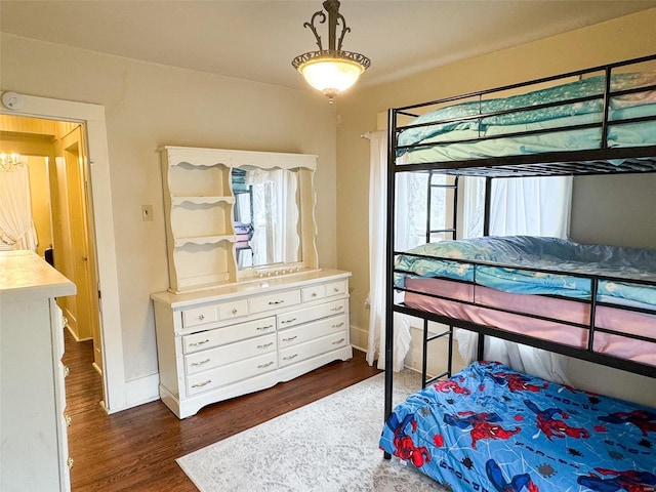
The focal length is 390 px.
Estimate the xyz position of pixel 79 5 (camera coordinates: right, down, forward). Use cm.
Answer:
(-129, -125, 205)

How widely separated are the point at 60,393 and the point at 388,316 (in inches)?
63.5

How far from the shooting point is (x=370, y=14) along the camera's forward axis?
2176 mm

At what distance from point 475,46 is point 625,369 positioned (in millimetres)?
2200

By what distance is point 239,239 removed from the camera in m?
3.46

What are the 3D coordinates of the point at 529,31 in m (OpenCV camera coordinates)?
(1.25, -1.33, 2.45)

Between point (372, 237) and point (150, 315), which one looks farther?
point (372, 237)

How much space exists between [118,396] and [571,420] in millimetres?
2995

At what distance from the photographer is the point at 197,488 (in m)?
2.13

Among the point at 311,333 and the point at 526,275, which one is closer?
the point at 526,275

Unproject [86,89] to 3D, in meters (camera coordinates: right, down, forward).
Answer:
(-1.66, -1.07, 2.71)

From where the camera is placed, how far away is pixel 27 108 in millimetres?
2475

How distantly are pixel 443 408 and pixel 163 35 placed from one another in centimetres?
278

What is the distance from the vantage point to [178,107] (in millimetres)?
3105

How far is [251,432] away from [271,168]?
7.06 feet

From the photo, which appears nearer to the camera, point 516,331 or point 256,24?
point 516,331

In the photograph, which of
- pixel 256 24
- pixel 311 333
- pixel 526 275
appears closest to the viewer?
pixel 526 275

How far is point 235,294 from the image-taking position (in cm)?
299

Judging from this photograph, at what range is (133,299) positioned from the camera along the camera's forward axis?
3002 millimetres

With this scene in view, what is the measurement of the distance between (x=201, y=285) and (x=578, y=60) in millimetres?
3074

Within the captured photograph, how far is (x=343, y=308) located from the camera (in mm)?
3775

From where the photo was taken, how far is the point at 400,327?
3.47 meters

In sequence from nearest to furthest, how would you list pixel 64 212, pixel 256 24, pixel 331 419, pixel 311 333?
1. pixel 256 24
2. pixel 331 419
3. pixel 311 333
4. pixel 64 212
